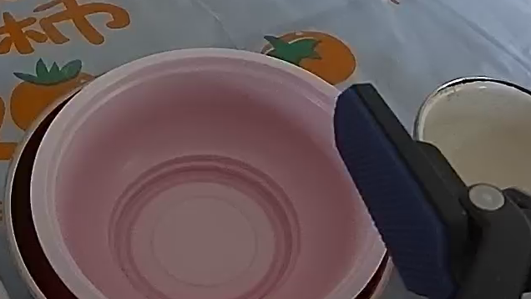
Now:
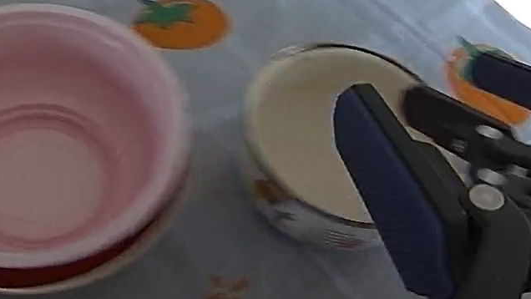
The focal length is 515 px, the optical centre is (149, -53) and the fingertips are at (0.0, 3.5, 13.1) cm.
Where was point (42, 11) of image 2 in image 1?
[214, 56]
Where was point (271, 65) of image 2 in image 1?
[429, 103]
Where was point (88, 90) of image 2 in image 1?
[259, 138]
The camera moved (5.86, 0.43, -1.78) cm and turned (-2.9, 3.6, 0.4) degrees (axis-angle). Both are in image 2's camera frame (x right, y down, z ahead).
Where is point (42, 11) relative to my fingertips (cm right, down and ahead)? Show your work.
Match in image 1: (214, 56)
Lens distortion: small
Without the rotation = (214, 56) rotated by (2.9, -3.6, -0.4) degrees = (182, 28)
Disparity in x = 182 − 42 = 140 px
Pixels from centre = 182 − 149 = 33 px
Depth = (focal length × move right − pixels from centre × move ahead) / disparity = (515 × 5.86 − 33 × (-1.78)) / 140 = (3017.9 − (-58.74)) / 140 = 3076.64 / 140 = 22.0 cm
Right of the camera = (x − centre x) × depth / focal length = (42 − 149) × 22.0 / 515 = -4.6 cm
Down from the camera = (y − centre y) × depth / focal length = (11 − (-53)) × 22.0 / 515 = 2.7 cm
Offset = (right, down, depth) − fingertips = (-4.6, 2.7, 22.0) − (0.0, 3.5, 13.1) = (-4.6, -0.8, 8.9) cm
Between the fingers? no
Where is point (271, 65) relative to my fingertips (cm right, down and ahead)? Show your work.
Match in image 1: (429, 103)
Lens distortion: too large to triangulate
Depth ≈ 23.2 cm
Right of the camera ≈ 5.7 cm
Down from the camera ≈ 5.5 cm
Offset = (right, down, depth) − fingertips = (5.7, 5.5, 23.2) − (0.0, 3.5, 13.1) = (5.7, 2.0, 10.1) cm
Between the fingers? no
